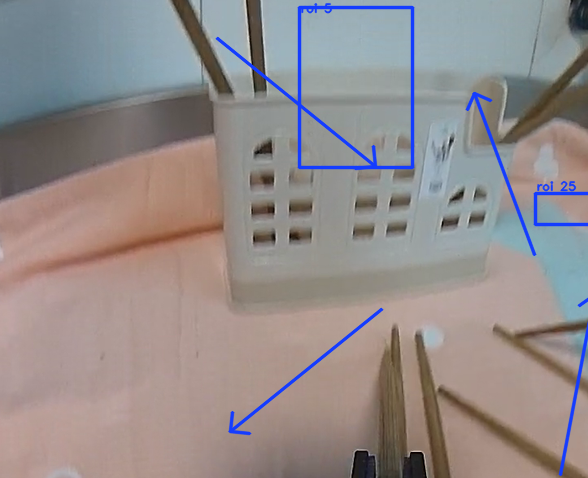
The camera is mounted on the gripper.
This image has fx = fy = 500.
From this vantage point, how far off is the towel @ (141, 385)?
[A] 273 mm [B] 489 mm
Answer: [A] 273 mm
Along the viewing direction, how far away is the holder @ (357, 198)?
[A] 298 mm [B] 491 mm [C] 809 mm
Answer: [A] 298 mm
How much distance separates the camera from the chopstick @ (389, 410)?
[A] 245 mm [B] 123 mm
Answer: [A] 245 mm
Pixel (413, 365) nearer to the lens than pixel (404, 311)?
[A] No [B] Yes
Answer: [B] Yes
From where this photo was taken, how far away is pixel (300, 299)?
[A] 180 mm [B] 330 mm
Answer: [B] 330 mm
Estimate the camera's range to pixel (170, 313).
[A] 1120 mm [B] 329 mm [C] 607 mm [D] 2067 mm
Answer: [B] 329 mm
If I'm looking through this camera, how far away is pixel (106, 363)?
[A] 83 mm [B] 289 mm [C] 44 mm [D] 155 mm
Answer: [B] 289 mm
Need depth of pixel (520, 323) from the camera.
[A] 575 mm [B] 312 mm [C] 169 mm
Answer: [B] 312 mm
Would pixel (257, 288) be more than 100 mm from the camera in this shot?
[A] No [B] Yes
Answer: [B] Yes
